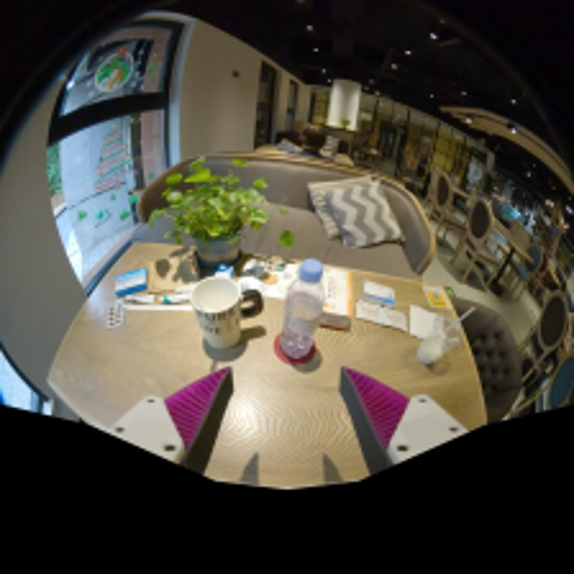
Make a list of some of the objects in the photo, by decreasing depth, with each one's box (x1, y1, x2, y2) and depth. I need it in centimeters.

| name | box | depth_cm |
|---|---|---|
| gray chevron pillow | [308, 177, 372, 238] | 131.3 |
| gray sofa | [133, 154, 436, 279] | 125.2 |
| gray chevron pillow | [325, 182, 405, 246] | 119.6 |
| book | [241, 259, 354, 315] | 62.0 |
| blue and white box | [364, 282, 395, 308] | 58.0 |
| blue and white box | [215, 264, 233, 279] | 56.0 |
| blue and white box | [115, 266, 149, 297] | 50.4 |
| green potted plant | [149, 156, 269, 266] | 48.2 |
| pill blister pack | [105, 300, 123, 328] | 44.5 |
| white mug | [192, 277, 264, 348] | 42.3 |
| clear plastic cup | [418, 315, 461, 364] | 40.6 |
| clear plastic bottle | [279, 259, 325, 359] | 33.7 |

